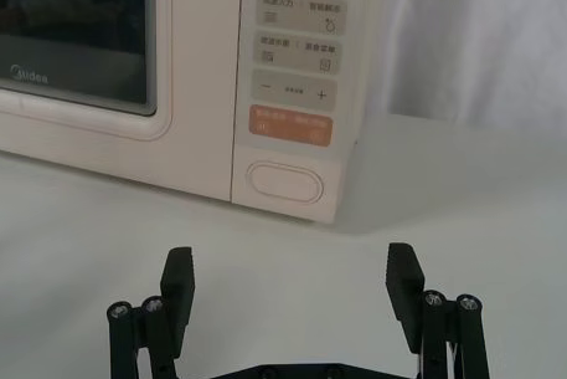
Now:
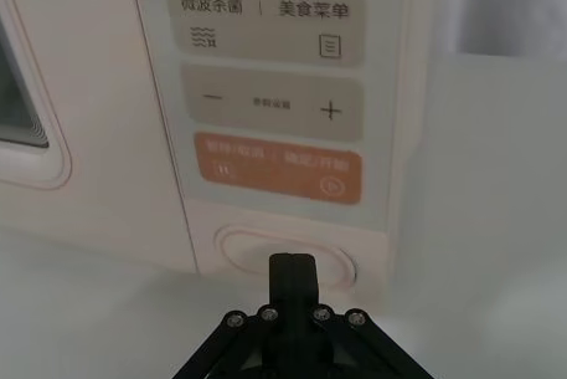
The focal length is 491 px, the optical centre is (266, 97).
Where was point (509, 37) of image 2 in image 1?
[422, 108]
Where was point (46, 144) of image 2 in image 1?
[153, 113]
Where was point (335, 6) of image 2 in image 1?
[329, 47]
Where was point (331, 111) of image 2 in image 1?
[322, 95]
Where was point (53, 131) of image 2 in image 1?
[166, 101]
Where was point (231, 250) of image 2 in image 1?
[255, 179]
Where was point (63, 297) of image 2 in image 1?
[142, 211]
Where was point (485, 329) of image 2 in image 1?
[388, 239]
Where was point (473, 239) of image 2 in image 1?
[385, 202]
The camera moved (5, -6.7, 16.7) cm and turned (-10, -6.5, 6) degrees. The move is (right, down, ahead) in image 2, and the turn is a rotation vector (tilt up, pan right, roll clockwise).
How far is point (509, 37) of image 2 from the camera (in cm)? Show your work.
In image 1: (422, 108)
Lens distortion: small
Without the rotation = (422, 108) rotated by (10, 6.5, -6) degrees = (484, 0)
Parallax in y = 0 − 37 = -37 px
Pixels from centre = 0 − 97 = -97 px
Depth = (focal length × move down − pixels from centre × move ahead) / parallax = (491 × (-6.7) − (-97) × 16.7) / (-37) = (-3289.7 − (-1619.9)) / (-37) = -1669.8 / (-37) = 45.1 cm
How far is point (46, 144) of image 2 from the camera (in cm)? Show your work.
In image 1: (153, 113)
Lens distortion: small
Without the rotation = (153, 113) rotated by (10, 6.5, -6) degrees = (208, 36)
Parallax in x = 208 − 46 = 162 px
Pixels from centre = 208 − 266 = -58 px
Depth = (focal length × move right − pixels from centre × move ahead) / parallax = (491 × 5 − (-58) × 16.7) / 162 = (2455 − (-968.6)) / 162 = 3423.6 / 162 = 21.1 cm
